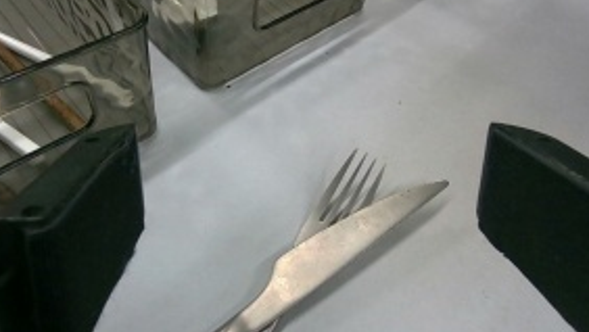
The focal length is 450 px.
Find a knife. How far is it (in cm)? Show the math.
Pixel: (308, 266)
Edge pixels: (291, 251), (319, 287)
Size in the image = √((319 − 291)² + (287 − 251)²) = 46 px
Actual size ≈ 1.9 cm
Distance = focal length × actual size ÷ size in the image = 450 × 1.9 ÷ 46 = 18.6 cm
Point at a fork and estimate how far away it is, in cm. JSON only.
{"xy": [335, 205], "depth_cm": 22.8}
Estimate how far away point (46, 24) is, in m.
0.297
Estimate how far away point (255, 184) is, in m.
0.235
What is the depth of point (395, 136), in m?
0.265
